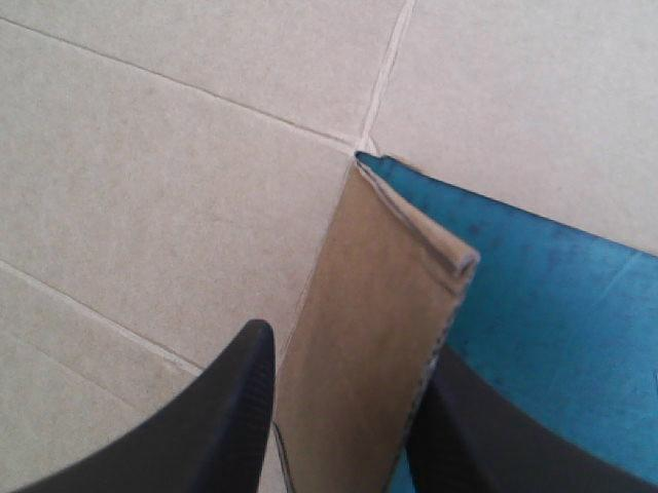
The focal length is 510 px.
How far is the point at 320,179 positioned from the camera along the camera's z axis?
0.175 meters

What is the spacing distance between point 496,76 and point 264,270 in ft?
0.331

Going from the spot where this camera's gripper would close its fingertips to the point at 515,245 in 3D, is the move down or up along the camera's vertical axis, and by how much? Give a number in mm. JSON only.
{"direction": "up", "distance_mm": 25}

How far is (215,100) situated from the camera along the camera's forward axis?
187mm

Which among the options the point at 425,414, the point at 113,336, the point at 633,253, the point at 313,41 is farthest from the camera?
the point at 113,336

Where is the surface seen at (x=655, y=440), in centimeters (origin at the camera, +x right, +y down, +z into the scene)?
(9.4, 6.3, 14.7)

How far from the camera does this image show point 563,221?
0.151 meters

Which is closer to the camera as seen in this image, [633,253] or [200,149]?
[633,253]

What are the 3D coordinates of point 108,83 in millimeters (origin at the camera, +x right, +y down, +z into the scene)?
(-86, -55, 201)

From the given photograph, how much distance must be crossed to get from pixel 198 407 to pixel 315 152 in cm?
10.9

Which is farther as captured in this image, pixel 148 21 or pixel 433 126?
pixel 148 21

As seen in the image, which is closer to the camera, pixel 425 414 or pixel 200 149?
pixel 425 414

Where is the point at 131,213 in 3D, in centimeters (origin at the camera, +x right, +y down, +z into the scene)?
(-7.8, -0.4, 20.2)

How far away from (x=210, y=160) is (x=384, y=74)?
7.1 cm

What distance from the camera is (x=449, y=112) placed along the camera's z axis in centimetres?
16.0

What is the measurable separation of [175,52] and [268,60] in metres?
0.039

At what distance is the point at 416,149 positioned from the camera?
164mm

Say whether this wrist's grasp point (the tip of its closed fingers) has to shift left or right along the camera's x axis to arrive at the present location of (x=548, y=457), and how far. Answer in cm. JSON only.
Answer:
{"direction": "right", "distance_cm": 2.8}

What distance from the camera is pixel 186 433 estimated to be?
0.073m

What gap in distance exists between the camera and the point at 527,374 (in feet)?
0.517

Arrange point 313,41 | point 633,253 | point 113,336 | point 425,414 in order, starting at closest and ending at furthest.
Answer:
1. point 425,414
2. point 633,253
3. point 313,41
4. point 113,336

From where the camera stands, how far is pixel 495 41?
15.5 centimetres

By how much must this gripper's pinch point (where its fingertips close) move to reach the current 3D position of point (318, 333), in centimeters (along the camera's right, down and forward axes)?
(-0.4, 0.2, 3.3)

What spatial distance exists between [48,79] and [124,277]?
0.088 m

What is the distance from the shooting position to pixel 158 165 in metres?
0.196

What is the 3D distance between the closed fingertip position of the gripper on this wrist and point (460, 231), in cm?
6.4

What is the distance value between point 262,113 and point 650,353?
14.2 centimetres
